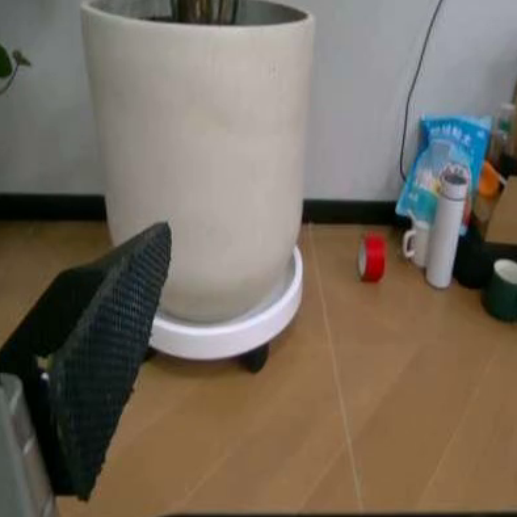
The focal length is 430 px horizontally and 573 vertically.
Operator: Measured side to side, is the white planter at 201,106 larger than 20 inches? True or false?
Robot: false
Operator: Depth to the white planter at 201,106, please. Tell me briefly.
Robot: 24.9 inches or so.
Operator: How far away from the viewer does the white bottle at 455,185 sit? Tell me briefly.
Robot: Looks like 40.8 inches.
